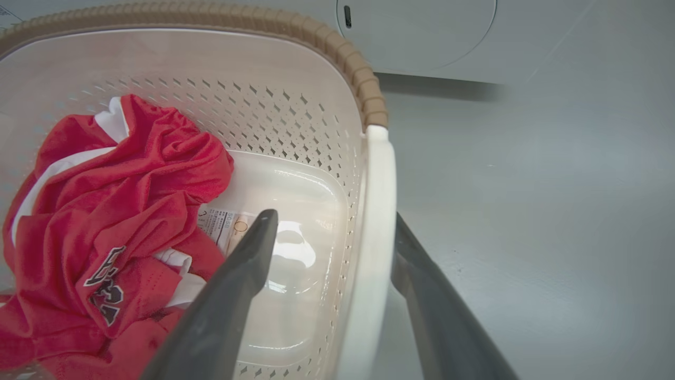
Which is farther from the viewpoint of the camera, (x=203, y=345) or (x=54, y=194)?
(x=54, y=194)

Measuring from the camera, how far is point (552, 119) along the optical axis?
0.231 m

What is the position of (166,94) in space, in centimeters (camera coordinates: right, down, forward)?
(-13.0, -8.7, 19.3)

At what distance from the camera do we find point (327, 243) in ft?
0.749

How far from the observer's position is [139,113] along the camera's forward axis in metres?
0.192

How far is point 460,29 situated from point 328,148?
0.153 m

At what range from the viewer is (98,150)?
0.189 meters

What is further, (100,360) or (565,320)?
(565,320)

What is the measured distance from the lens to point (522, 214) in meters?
0.217

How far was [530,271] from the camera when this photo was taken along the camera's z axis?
20.6cm

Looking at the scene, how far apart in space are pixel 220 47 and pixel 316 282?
0.606 feet

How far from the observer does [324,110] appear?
17.9 cm

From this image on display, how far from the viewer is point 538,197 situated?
218 mm

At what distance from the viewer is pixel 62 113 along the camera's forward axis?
0.671ft

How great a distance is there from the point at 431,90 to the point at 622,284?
230 millimetres

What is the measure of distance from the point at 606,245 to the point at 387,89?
0.234m

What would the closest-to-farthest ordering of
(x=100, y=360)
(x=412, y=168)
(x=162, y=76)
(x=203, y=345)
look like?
(x=203, y=345) < (x=100, y=360) < (x=162, y=76) < (x=412, y=168)

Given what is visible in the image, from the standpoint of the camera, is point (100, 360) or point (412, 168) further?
point (412, 168)

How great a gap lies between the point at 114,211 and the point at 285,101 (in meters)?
0.133

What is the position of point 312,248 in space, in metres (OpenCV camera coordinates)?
(-0.022, 0.034, 0.229)

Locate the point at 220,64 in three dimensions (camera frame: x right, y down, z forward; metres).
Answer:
(-0.079, -0.097, 0.172)

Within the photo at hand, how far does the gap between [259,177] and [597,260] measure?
0.297m

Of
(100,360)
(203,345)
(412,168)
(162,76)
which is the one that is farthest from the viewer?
(412,168)
